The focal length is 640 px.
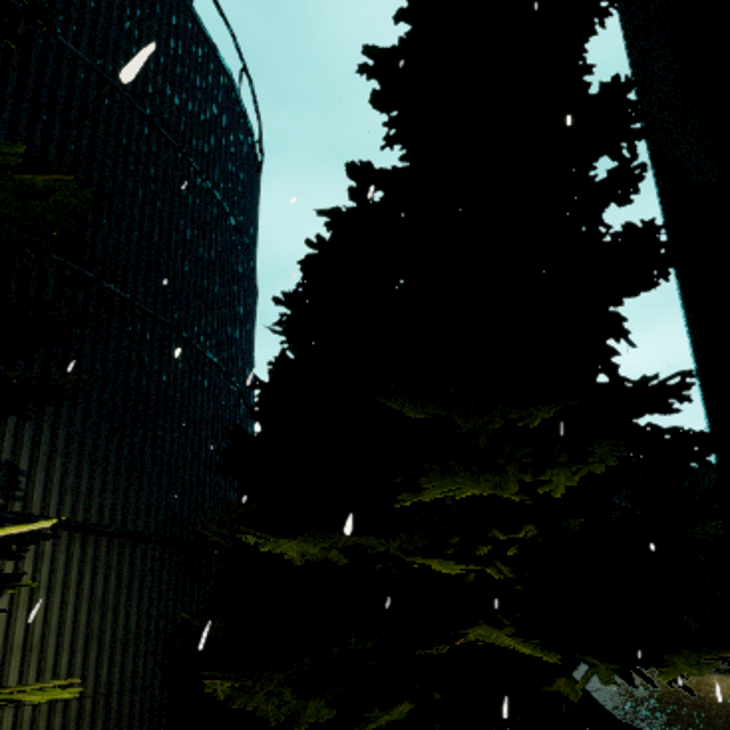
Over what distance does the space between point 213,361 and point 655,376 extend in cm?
705

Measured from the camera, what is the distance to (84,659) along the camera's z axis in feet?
23.7

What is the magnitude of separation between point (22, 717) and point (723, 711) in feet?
46.3

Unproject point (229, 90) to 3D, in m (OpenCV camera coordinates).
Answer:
(-2.52, -5.29, 13.51)

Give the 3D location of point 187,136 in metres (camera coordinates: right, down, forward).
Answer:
(-2.81, -3.71, 11.42)

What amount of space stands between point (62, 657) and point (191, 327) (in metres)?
5.07

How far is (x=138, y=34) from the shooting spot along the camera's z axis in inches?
423

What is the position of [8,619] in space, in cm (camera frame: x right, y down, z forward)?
(-346, 255, 665)

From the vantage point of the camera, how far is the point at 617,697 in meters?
14.9

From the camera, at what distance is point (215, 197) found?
39.6 ft

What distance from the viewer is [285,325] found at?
34.5 feet

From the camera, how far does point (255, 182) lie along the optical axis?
15477mm

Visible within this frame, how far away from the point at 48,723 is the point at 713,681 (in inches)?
796

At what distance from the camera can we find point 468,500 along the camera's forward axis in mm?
7897

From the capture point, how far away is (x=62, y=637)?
7054 millimetres

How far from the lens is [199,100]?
12.1 m
